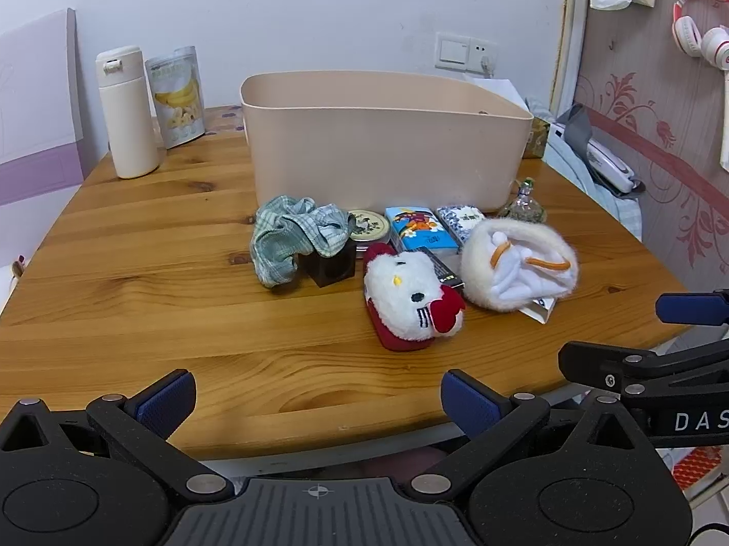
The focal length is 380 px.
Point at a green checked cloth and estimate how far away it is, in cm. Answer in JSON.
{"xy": [290, 227], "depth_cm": 25.6}
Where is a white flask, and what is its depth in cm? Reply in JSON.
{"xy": [119, 68], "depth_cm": 36.4}
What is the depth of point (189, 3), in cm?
58.0
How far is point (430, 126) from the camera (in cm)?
29.8
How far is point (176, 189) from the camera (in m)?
0.43
